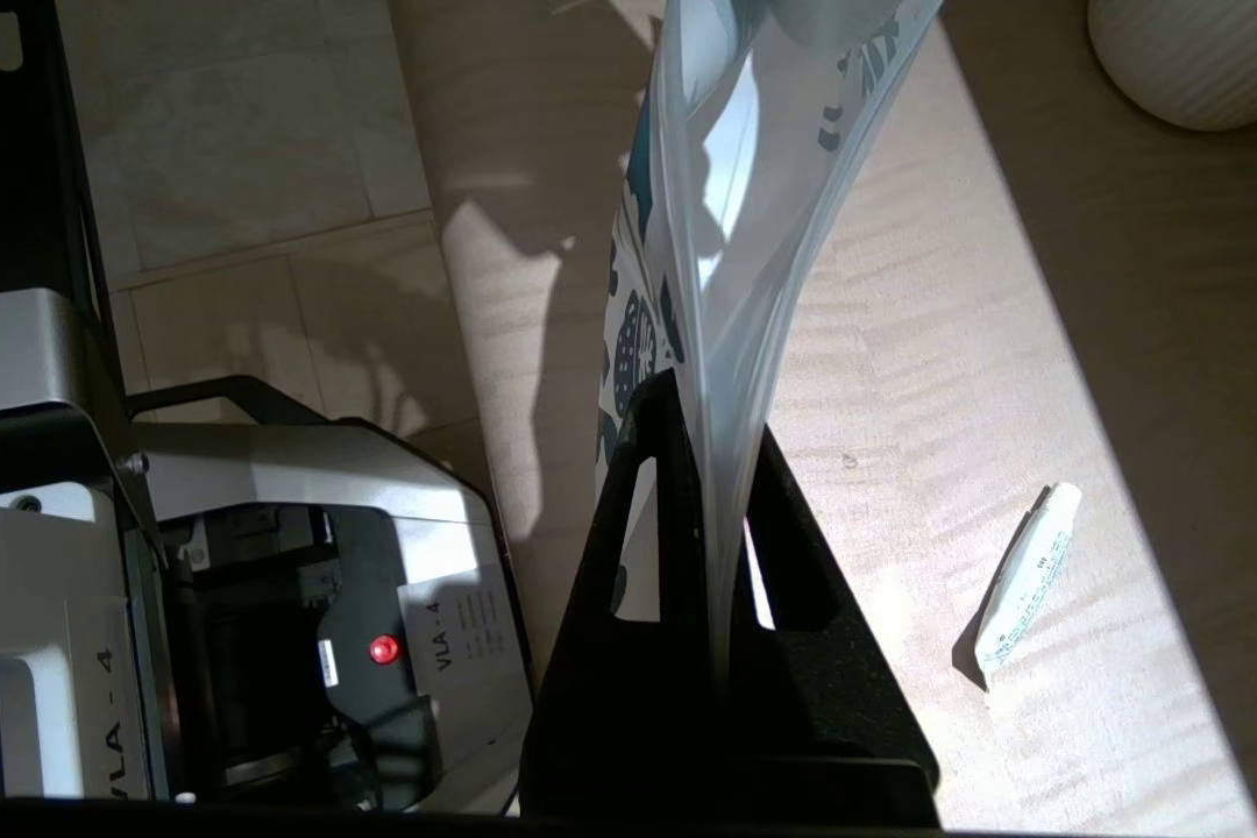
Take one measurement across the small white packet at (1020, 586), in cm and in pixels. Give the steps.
Actual span ≈ 7.0 cm
Endpoints: (980, 670), (1070, 485)
Span in the image = √((1070 - 980)² + (670 - 485)²) = 206 px
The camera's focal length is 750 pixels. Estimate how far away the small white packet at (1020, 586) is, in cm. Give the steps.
Depth = focal length × actual span / span in the image = 750 × 7.0 / 206 = 25.5 cm
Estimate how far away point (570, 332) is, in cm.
24.8
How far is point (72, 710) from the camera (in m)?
0.26
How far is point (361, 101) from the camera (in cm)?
113.5
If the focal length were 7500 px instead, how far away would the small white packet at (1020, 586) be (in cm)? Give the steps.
Depth = focal length × actual span / span in the image = 7500 × 7.0 / 206 = 254.9 cm
